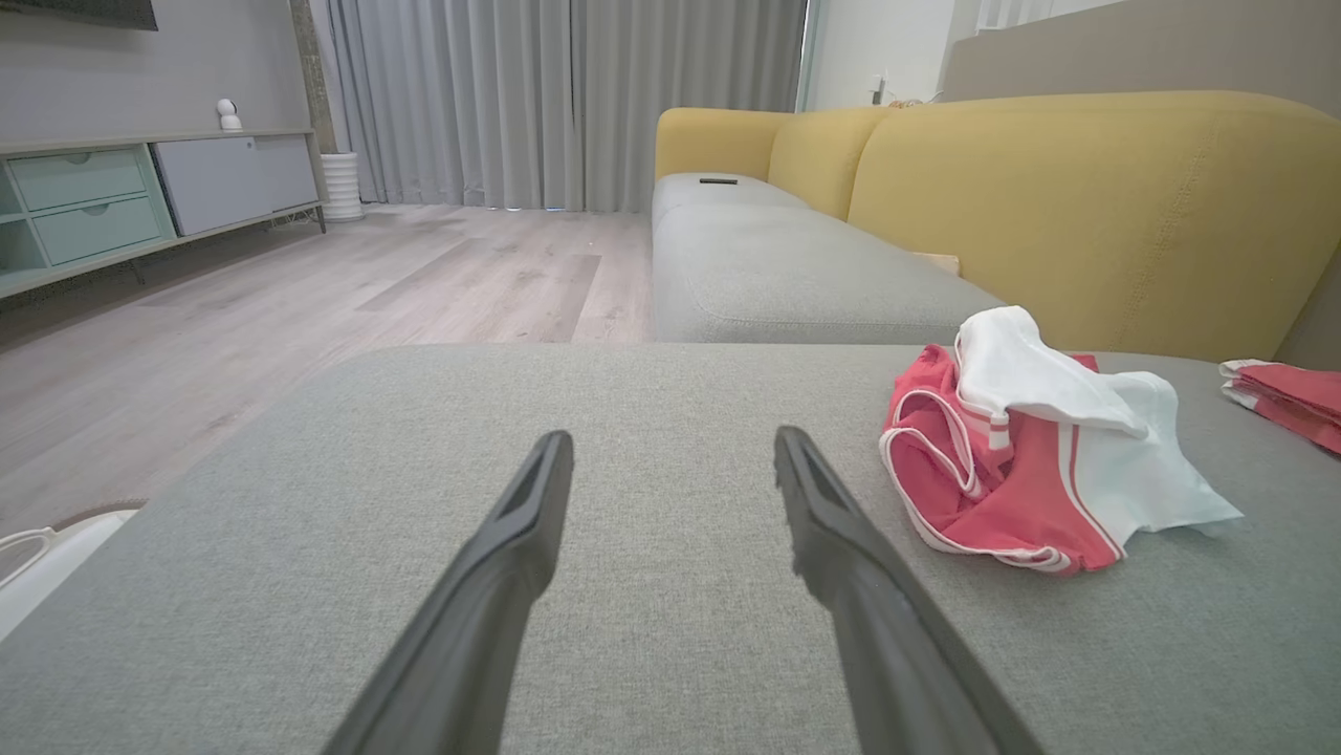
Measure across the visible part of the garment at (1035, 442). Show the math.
Actual size: about 17.4 cm
Edges: (968, 319), (1103, 567)
Size in the image = sqrt((1103 - 968)^2 + (567 - 319)^2) = 282 px
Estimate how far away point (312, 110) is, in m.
2.777
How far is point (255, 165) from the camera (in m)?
2.103
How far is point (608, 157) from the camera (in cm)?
359.1
